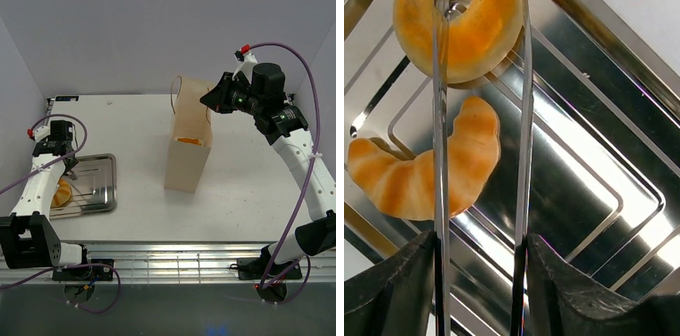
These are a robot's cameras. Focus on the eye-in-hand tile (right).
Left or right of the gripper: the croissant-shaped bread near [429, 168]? left
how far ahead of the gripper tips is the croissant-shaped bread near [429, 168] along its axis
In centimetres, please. 8.6
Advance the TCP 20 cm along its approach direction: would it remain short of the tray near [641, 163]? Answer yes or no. no
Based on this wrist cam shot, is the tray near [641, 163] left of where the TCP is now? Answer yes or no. no
